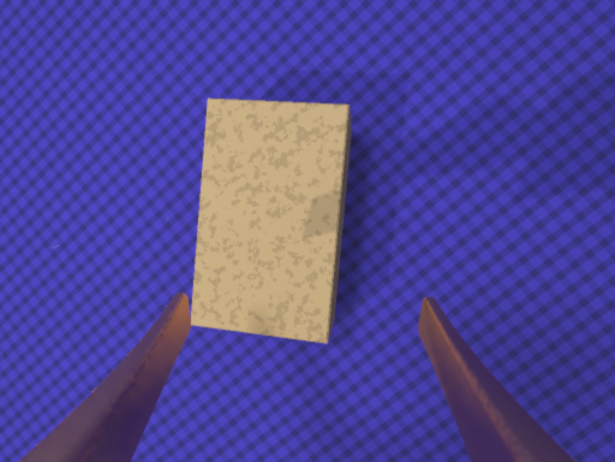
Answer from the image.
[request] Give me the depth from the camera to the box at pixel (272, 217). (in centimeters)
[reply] 17.3
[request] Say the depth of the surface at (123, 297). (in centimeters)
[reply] 23.7
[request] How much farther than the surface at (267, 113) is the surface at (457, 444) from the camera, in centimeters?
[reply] 3.8
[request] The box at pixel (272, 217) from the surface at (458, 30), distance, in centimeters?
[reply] 14.8
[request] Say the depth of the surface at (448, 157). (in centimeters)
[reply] 20.6
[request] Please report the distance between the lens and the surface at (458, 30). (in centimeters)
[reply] 20.4
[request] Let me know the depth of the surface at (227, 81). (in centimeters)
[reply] 22.4
